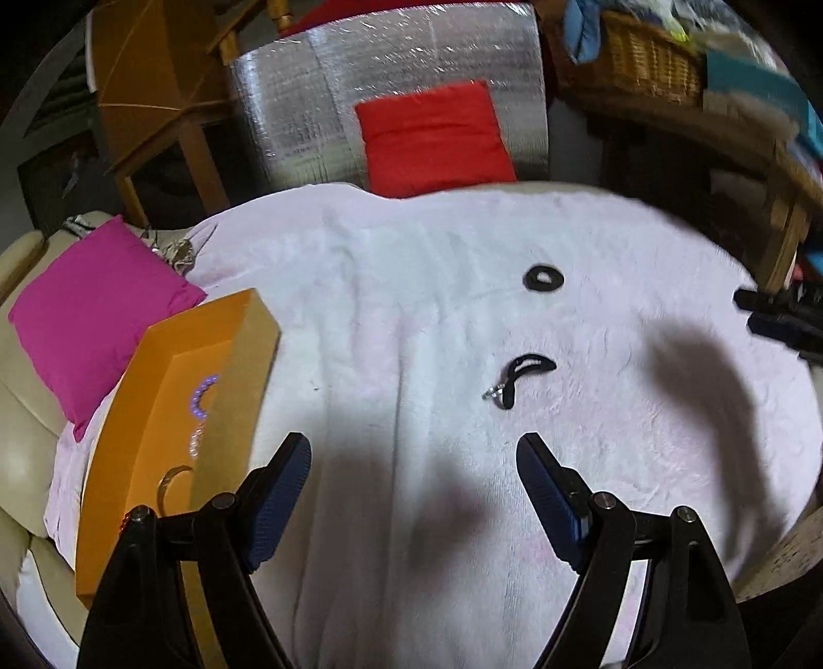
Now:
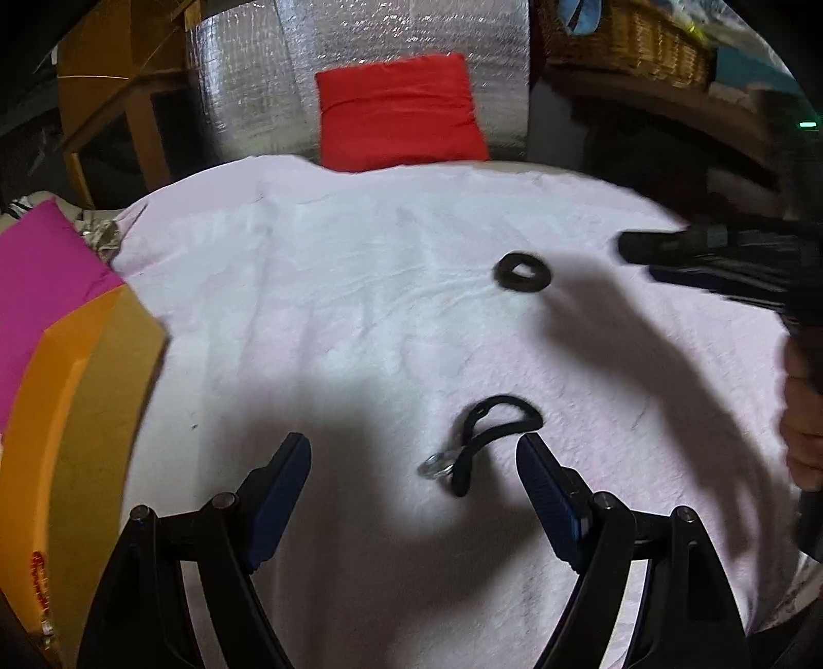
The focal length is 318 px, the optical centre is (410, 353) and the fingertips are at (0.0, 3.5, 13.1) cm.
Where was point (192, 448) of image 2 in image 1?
[317, 403]
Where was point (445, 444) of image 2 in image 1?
[497, 381]
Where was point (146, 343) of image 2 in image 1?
[268, 333]
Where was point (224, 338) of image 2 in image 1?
[330, 329]
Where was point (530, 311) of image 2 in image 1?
[549, 303]
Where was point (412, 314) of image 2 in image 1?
[471, 308]
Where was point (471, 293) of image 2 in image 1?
[509, 294]
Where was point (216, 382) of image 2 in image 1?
[332, 357]
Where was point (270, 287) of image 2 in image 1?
[363, 294]
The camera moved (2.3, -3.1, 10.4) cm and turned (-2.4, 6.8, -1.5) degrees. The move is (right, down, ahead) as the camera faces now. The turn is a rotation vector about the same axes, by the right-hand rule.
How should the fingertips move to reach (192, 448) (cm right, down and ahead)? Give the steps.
In image 1: (317, 403)
Lens distortion: too large to triangulate
Depth by eye ≈ 15.8 cm
Right of the camera ≈ -13.7 cm
Down from the camera ≈ 6.0 cm
From the fingertips = (right, down, depth) - fingertips = (-13.7, 6.0, 15.8) - (0.0, 3.5, 13.1) = (-13.7, 2.5, 2.7) cm
Between the fingers? no
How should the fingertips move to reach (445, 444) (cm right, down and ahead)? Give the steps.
In image 1: (497, 381)
Lens distortion: small
With the camera's turn undone = (497, 381) rotated by (2.4, -6.8, 1.5) degrees = (457, 369)
Shift in y = 369 - 444 = -75 px
Pixels from centre = 369 - 353 = 16 px
Depth = (focal length · move down - pixels from centre · move ahead) / shift = (318 · (-3.1) - 16 · 10.4) / (-75) = (-985.8 - 166.4) / (-75) = -1152.2 / (-75) = 15.4 cm
Right of the camera = (x - centre x) · depth / focal length = (445 - 410) · 15.4 / 318 = 1.7 cm
Down from the camera = (y - centre y) · depth / focal length = (444 - 353) · 15.4 / 318 = 4.4 cm
From the fingertips = (right, down, depth) - fingertips = (1.7, 4.4, 15.4) - (0.0, 3.5, 13.1) = (1.7, 0.9, 2.3) cm
Between the fingers? no
